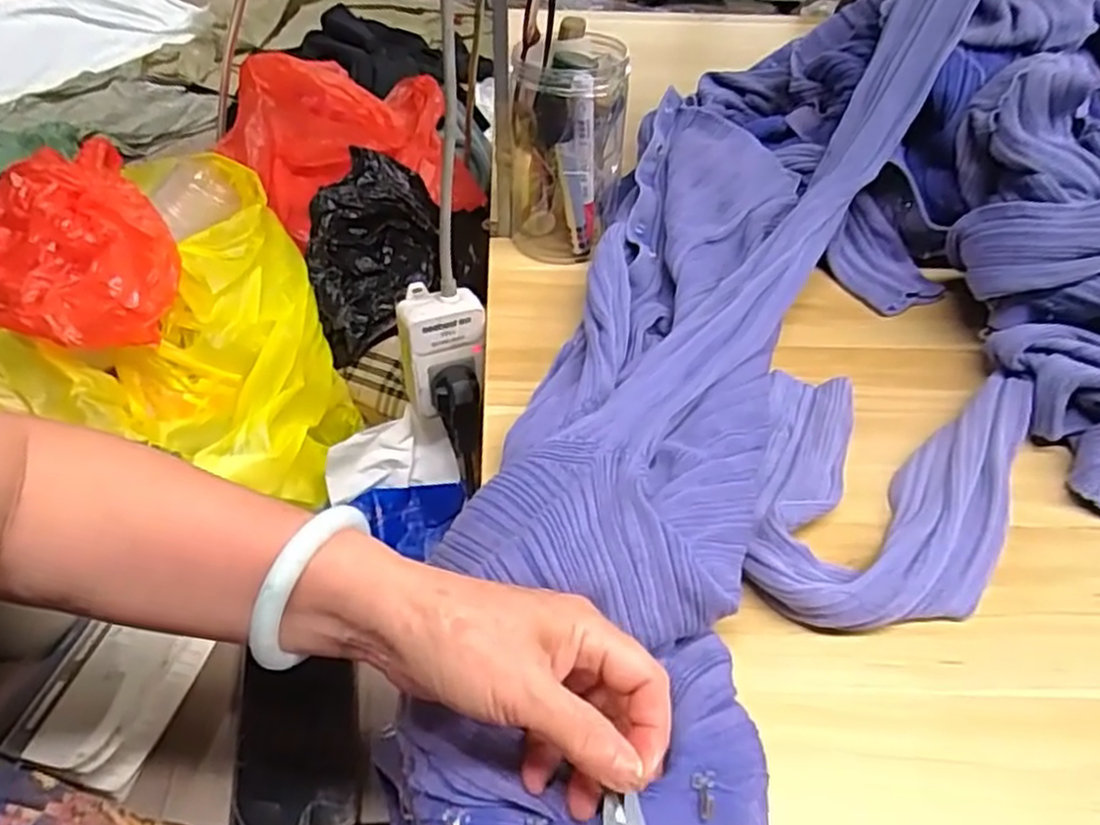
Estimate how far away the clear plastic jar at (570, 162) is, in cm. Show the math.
Endpoints: (570, 38), (570, 263)
True size: about 17.2 cm
Apparent size = 263 - 38 = 225 px
Focal length: about 740 px
Distance = focal length * true size / apparent size = 740 * 17.2 / 225 = 56.6 cm
